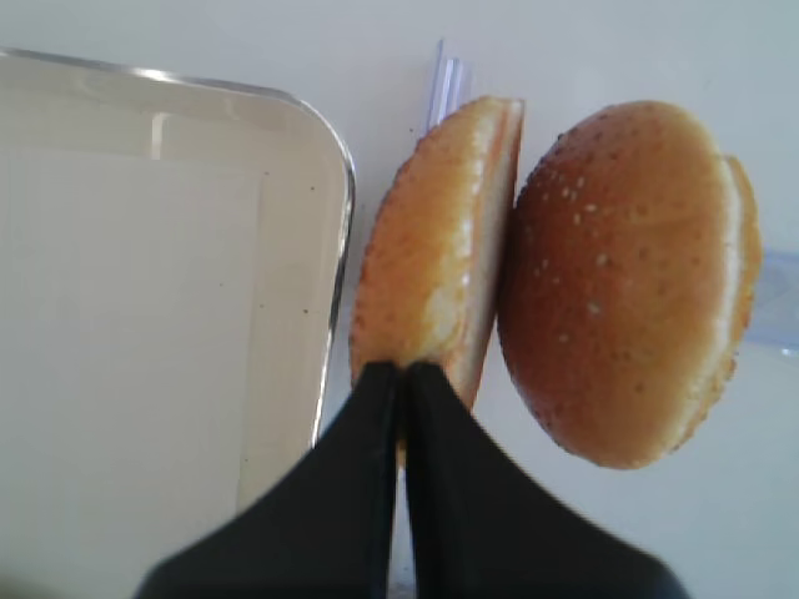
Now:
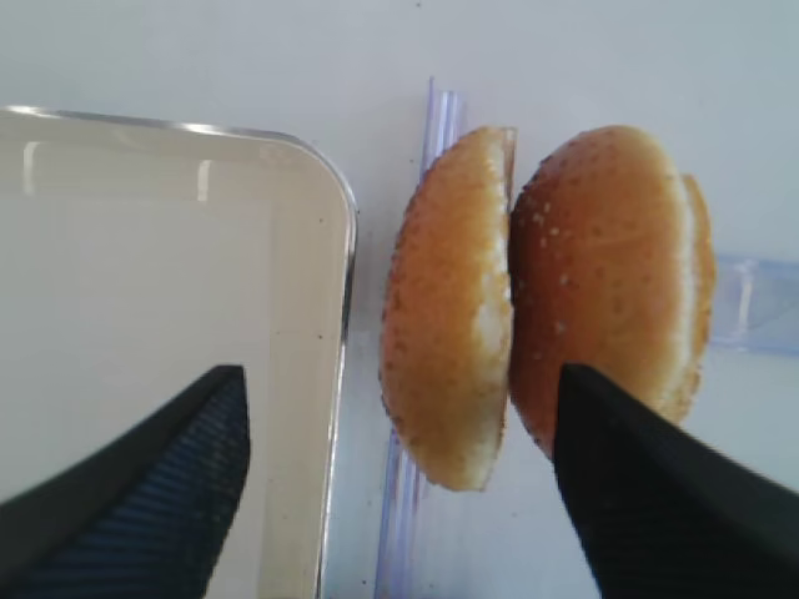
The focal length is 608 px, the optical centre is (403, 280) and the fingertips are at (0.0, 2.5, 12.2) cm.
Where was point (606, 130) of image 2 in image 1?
[642, 104]
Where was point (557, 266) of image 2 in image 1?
[594, 244]
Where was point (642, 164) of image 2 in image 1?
[689, 141]
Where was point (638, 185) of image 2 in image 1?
[686, 163]
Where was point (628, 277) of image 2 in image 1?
[675, 258]
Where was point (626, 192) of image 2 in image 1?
[673, 170]
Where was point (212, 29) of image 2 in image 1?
out of view
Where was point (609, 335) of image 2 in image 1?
[650, 318]
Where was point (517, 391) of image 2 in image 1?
[530, 373]
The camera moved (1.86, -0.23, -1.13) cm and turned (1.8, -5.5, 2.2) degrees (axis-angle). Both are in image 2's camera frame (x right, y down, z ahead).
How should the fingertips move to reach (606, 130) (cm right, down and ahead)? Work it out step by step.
In image 1: (642, 104)
Lens distortion: small
Without the rotation = (642, 104) rotated by (-1.8, 5.5, -2.2) degrees = (703, 107)
Parallax in x = 703 - 606 = 97 px
Pixels from centre = 703 - 403 = 300 px
Depth = (focal length · move right - pixels from centre · move ahead) / parallax = (608 · 1.86 - 300 · (-1.13)) / 97 = (1130.88 - (-339)) / 97 = 1469.88 / 97 = 15.2 cm
Right of the camera = (x - centre x) · depth / focal length = (606 - 403) · 15.2 / 608 = 5.1 cm
Down from the camera = (y - centre y) · depth / focal length = (130 - 280) · 15.2 / 608 = -3.8 cm
Offset = (right, down, depth) - fingertips = (5.1, -3.8, 15.2) - (0.0, 2.5, 12.2) = (5.1, -6.3, 3.0) cm
Would closing now pinch that exact spot? no
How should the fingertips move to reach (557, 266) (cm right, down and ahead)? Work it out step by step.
In image 1: (594, 244)
Lens distortion: small
Without the rotation = (594, 244) rotated by (-1.8, 5.5, -2.2) degrees = (659, 254)
Parallax in x = 659 - 557 = 102 px
Pixels from centre = 659 - 403 = 256 px
Depth = (focal length · move right - pixels from centre · move ahead) / parallax = (608 · 1.86 - 256 · (-1.13)) / 102 = (1130.88 - (-289.28)) / 102 = 1420.16 / 102 = 13.9 cm
Right of the camera = (x - centre x) · depth / focal length = (557 - 403) · 13.9 / 608 = 3.5 cm
Down from the camera = (y - centre y) · depth / focal length = (266 - 280) · 13.9 / 608 = -0.3 cm
Offset = (right, down, depth) - fingertips = (3.5, -0.3, 13.9) - (0.0, 2.5, 12.2) = (3.5, -2.8, 1.7) cm
Would closing now pinch that exact spot? no
